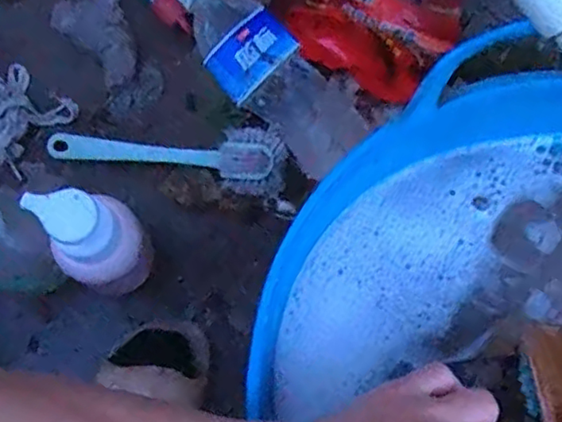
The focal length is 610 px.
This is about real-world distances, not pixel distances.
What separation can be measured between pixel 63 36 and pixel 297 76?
9.24 inches

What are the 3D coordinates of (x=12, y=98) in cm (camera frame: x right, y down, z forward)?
(-24.4, -10.1, 55.4)

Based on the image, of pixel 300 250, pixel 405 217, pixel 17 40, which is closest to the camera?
pixel 300 250

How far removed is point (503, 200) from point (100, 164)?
1.142 feet

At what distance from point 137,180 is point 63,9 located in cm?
19.3

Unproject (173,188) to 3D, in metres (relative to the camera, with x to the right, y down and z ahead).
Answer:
(-0.096, -0.020, 0.548)

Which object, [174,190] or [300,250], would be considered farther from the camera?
[174,190]

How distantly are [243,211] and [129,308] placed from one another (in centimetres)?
13.3

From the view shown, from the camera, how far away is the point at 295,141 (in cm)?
54.7

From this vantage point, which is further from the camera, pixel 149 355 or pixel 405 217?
pixel 149 355

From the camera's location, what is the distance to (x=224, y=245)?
542 millimetres

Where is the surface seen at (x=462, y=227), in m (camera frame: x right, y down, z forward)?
(0.127, 0.012, 0.438)

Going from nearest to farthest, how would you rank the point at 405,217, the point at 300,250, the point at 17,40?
the point at 300,250 < the point at 405,217 < the point at 17,40

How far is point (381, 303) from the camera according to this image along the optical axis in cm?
42.0

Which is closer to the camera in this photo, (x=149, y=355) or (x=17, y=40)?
(x=149, y=355)

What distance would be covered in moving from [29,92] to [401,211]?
0.36 meters

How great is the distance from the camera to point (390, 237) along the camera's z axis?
1.419 ft

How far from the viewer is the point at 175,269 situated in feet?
1.75

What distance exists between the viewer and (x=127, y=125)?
586 mm

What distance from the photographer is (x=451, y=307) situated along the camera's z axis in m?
0.42

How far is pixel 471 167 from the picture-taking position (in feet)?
1.48

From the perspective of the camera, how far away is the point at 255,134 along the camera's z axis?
54.5 cm

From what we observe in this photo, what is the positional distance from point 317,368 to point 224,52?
28.2 cm
